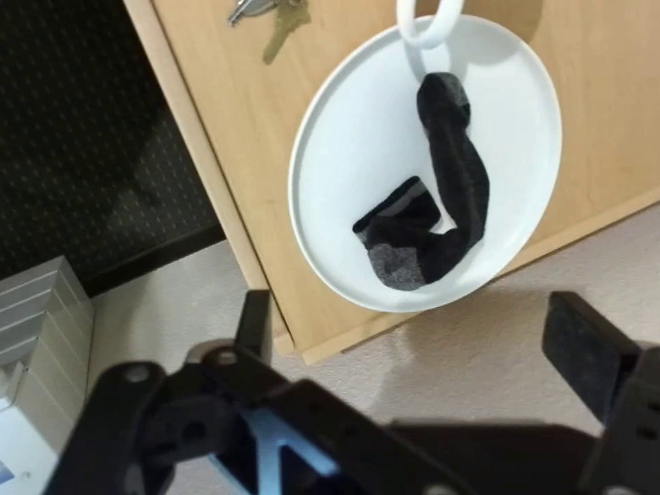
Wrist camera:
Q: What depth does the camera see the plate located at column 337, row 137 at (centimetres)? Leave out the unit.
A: 41.6
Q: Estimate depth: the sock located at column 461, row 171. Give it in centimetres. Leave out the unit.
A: 38.9
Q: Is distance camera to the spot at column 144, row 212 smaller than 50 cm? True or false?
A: False
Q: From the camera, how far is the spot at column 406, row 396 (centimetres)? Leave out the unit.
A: 58.1
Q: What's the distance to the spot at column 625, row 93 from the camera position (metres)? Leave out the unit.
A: 0.508
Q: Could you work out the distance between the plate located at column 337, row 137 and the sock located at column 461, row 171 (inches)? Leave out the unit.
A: 4.1
